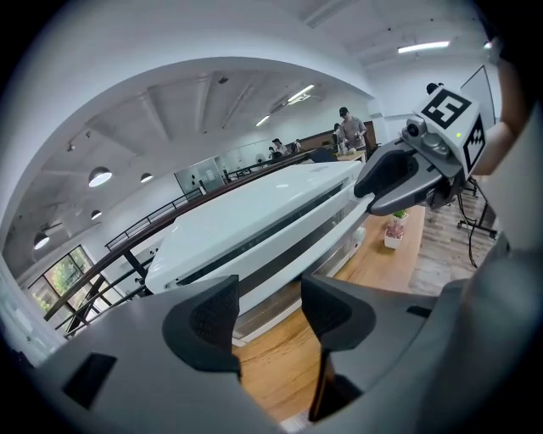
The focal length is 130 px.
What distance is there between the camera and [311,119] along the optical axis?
445.1cm

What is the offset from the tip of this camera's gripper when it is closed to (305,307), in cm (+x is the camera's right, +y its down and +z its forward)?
(1.8, 1.5, -3.1)

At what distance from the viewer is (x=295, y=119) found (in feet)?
15.631

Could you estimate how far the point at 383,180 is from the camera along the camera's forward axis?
0.148m

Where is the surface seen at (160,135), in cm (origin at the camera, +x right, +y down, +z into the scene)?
(-378.4, -274.3, 318.3)

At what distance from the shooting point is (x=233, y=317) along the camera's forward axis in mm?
73

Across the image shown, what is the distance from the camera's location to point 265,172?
41.17 inches

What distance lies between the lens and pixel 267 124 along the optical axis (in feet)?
17.290

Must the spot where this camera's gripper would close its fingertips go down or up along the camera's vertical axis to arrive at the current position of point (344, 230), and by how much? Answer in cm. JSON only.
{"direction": "up", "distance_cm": 3.6}

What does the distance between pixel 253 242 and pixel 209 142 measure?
229.99 inches

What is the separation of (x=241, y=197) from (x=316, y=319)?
0.221m

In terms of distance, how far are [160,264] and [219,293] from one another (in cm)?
11.3

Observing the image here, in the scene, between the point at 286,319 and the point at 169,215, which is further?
the point at 169,215

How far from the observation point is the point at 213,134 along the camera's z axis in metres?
4.503

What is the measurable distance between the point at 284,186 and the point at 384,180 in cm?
16.3

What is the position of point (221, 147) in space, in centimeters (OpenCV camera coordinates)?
(-205.5, -281.8, 480.4)

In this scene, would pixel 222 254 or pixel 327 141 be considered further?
pixel 327 141

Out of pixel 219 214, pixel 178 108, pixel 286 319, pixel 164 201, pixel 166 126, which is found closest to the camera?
pixel 219 214

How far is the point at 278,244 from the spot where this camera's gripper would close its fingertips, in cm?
2.6

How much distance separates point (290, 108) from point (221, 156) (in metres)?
3.693

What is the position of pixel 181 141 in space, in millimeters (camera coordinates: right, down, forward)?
(-3459, -2850, 3980)

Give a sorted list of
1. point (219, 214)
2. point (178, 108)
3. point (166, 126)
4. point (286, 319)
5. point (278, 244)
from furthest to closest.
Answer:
point (166, 126) → point (178, 108) → point (286, 319) → point (219, 214) → point (278, 244)

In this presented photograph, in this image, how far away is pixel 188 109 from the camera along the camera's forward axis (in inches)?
112.84

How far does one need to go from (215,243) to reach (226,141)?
5924mm

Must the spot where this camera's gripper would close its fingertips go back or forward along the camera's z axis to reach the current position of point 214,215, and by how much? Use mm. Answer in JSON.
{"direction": "forward", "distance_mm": 64}

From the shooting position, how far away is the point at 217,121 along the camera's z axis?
418.8cm

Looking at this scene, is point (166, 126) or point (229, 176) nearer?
point (166, 126)
